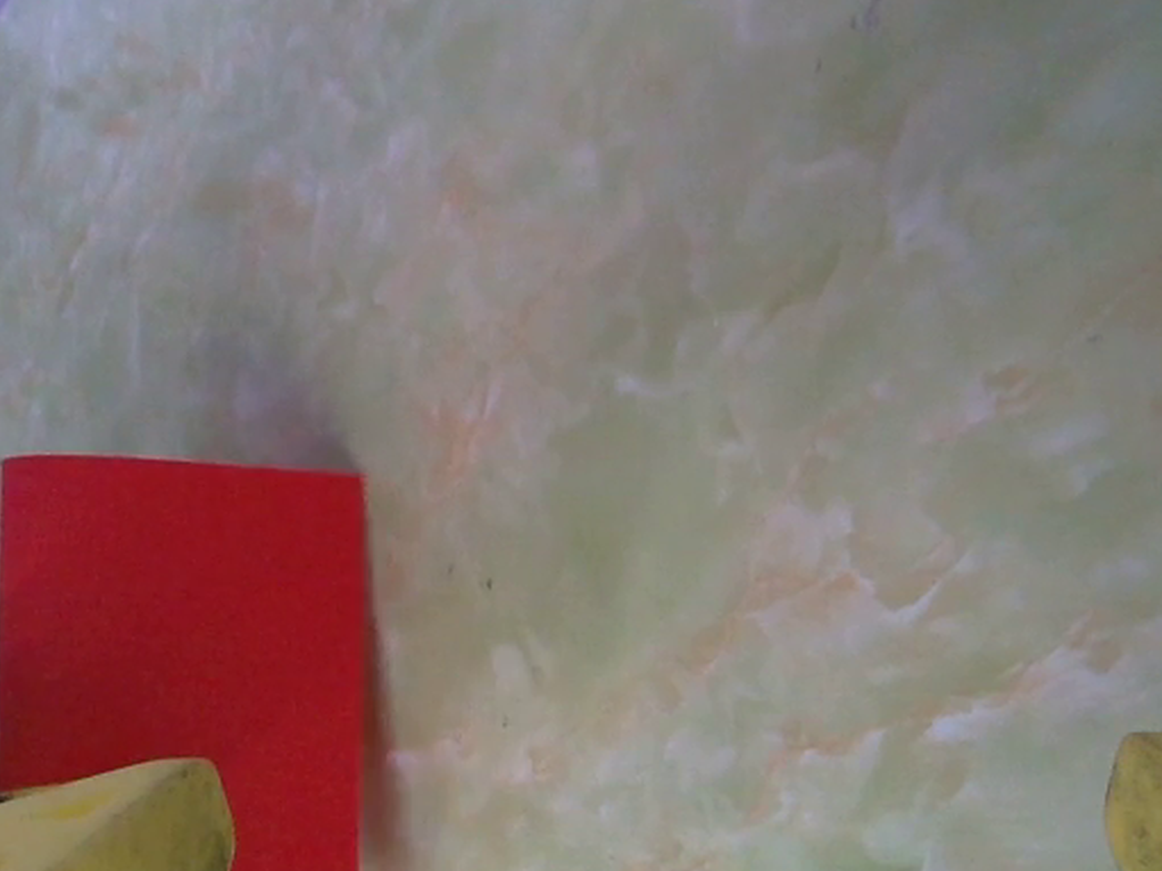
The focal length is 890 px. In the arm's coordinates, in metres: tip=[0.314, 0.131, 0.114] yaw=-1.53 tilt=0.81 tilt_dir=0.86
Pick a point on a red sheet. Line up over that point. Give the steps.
Red sheet: pixel (183, 601)
Spot straight below the gripper: (981, 656)
Gap right in the image ~ -0.205 m
Gap up in the image ~ 0.007 m
Image right, in the arm's axes = (cos(yaw), sin(yaw)) = (cos(-1.53), sin(-1.53)) = (0.041, -0.999)
Image up, in the arm's axes = (-sin(yaw), cos(yaw)) = (0.999, 0.041)
Move = gap right * image right + gap up * image up = -0.205 * (0.041, -0.999) + 0.007 * (0.999, 0.041) = (-0.001, 0.205) m
New position = tip + move = (0.314, 0.131) + (-0.001, 0.205) = (0.313, 0.336) m
Distance to move = sqrt((-0.001)**2 + 0.205**2) = 0.205 m
Lined up before the move (within 0.02 m)? 0.205 >= 0.02, so no
